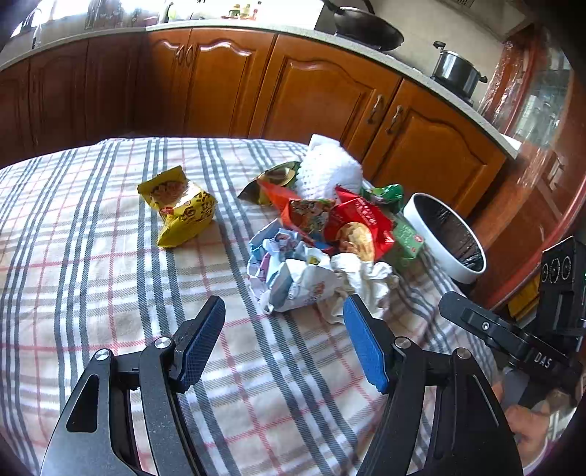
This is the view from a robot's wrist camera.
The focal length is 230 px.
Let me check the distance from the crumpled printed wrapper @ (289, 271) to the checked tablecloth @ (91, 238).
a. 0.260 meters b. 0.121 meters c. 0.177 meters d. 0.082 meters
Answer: c. 0.177 meters
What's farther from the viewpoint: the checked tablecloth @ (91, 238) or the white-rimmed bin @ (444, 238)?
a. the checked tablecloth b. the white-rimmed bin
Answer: b. the white-rimmed bin
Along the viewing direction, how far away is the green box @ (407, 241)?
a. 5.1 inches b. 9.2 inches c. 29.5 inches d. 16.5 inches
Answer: b. 9.2 inches
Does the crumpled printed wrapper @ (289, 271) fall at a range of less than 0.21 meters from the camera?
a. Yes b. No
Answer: a. Yes
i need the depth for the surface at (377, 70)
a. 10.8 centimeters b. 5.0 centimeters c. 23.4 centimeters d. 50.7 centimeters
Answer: d. 50.7 centimeters
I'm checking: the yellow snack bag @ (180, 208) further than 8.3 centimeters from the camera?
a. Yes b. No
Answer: a. Yes
